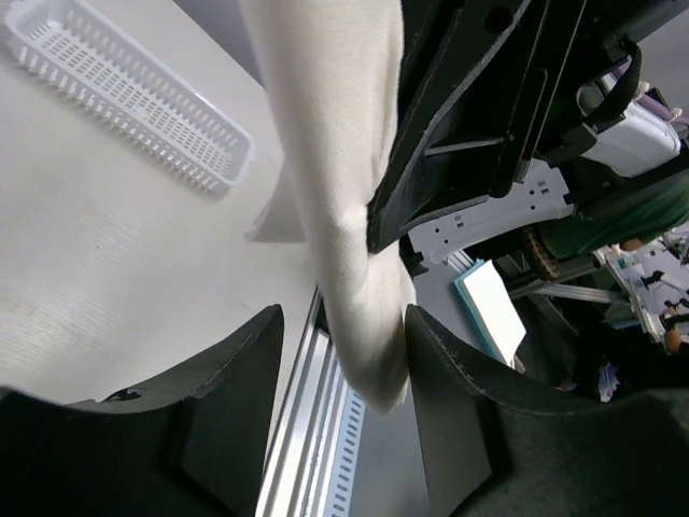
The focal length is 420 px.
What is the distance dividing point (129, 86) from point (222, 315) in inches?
11.84

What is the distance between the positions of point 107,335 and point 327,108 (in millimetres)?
383

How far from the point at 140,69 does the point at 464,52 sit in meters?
0.509

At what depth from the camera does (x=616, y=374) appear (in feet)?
9.928

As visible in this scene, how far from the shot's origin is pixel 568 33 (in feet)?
0.502

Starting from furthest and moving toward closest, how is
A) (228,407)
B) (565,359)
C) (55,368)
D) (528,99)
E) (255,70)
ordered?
(565,359) > (255,70) > (55,368) > (528,99) > (228,407)

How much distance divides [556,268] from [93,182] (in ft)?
7.648

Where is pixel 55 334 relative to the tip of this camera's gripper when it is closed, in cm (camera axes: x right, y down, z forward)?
(-24.8, 4.2, 20.9)

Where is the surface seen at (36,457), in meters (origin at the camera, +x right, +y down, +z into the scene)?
(-0.028, 0.017, 0.038)

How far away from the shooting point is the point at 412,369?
0.137 meters

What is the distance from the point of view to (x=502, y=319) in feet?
3.247

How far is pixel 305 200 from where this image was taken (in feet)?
0.322

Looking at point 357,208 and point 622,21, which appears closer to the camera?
point 357,208

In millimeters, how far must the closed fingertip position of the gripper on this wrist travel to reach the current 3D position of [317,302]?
460

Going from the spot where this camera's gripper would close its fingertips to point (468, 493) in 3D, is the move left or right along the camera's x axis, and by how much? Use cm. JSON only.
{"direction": "right", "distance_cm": 2.3}

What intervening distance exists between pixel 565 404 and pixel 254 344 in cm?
7.0

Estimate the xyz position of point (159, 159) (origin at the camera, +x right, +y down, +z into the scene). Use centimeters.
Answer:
(-22.4, -12.6, 50.4)

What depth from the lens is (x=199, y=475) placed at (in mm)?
68

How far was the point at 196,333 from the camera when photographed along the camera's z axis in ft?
1.487

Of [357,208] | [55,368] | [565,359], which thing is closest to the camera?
[357,208]

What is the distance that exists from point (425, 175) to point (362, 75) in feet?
0.175

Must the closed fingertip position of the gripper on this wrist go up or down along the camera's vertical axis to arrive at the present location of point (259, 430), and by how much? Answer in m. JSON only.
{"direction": "down", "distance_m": 0.027}

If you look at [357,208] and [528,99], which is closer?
[357,208]

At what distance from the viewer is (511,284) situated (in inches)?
108.45

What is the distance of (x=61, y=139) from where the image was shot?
1.403 feet

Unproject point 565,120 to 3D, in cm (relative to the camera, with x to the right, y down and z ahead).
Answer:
(13.4, -8.8, 25.5)

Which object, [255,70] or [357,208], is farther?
[255,70]
